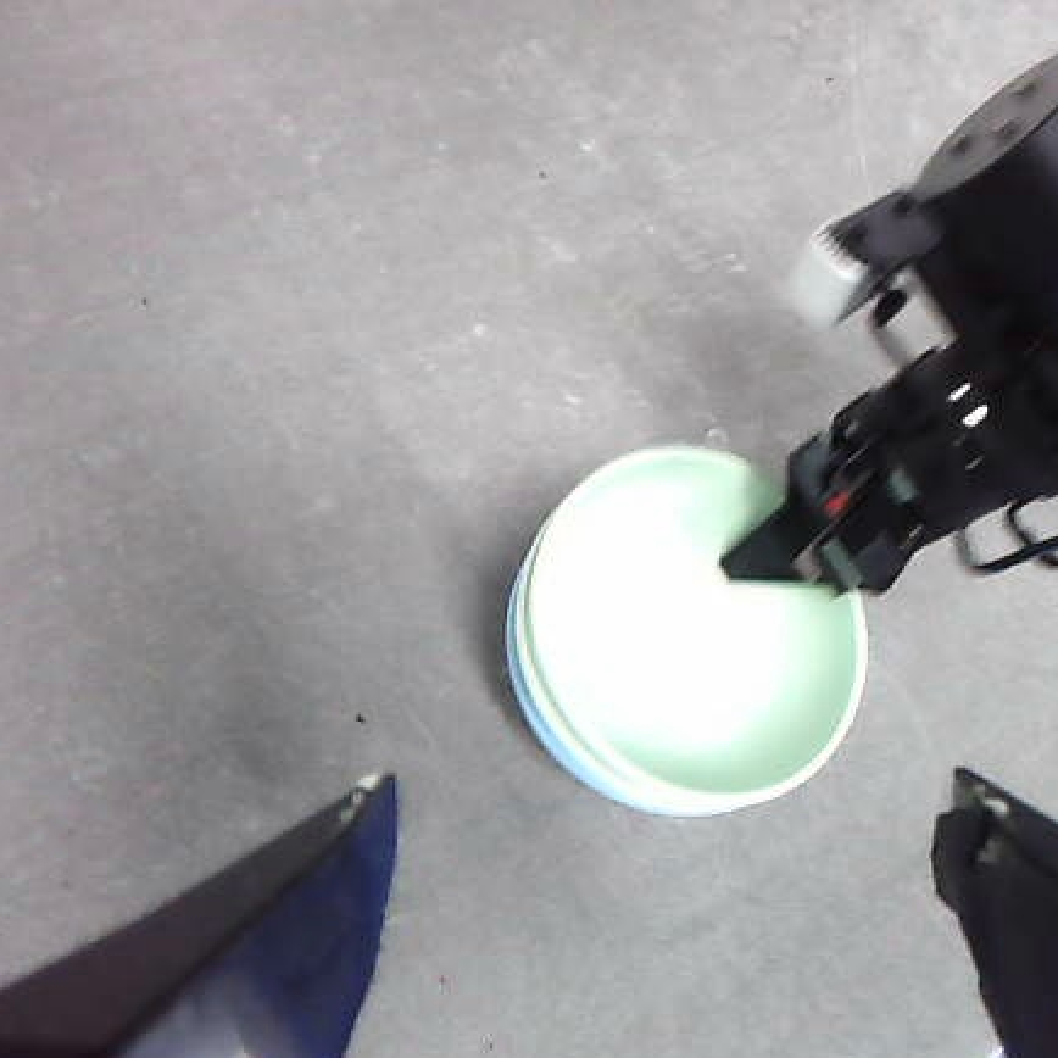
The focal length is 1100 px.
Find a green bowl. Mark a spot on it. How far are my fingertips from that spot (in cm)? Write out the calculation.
Where the fingertips would meet: at (670, 810), depth ≈ 13.3 cm
Green bowl: at (710, 688), depth ≈ 47.0 cm
Ahead = object depth - fingertip depth = 47.0 - 13.3 = 33.7 cm
Right of the fingertips ≈ 1.7 cm
Down from the fingertips ≈ 1.7 cm
Distance = sqrt(ahead^2 + right^2 + down^2) = sqrt(33.7^2 + 1.7^2 + 1.7^2) = 33.8 cm
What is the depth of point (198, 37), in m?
0.63
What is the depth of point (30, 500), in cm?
47.5
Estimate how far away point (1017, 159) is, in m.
0.31
